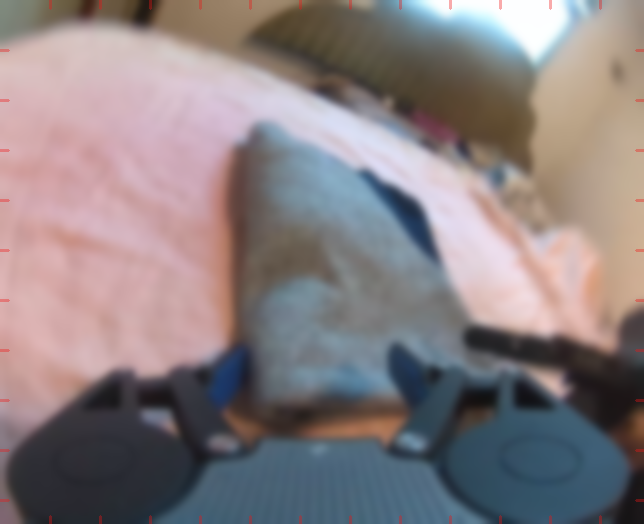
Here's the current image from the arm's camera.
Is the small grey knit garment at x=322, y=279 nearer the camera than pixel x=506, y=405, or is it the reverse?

Pixel x=506, y=405.

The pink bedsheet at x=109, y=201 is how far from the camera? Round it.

17 cm.

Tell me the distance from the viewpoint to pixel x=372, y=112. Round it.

96 cm.

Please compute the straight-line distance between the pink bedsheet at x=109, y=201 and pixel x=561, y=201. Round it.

246 cm.

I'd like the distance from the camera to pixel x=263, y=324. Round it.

15 cm.

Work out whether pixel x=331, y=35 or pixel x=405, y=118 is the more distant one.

Pixel x=405, y=118.

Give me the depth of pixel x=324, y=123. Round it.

48 cm.

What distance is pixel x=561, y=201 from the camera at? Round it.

176 cm.

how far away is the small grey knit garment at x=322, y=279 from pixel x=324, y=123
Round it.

38 cm.

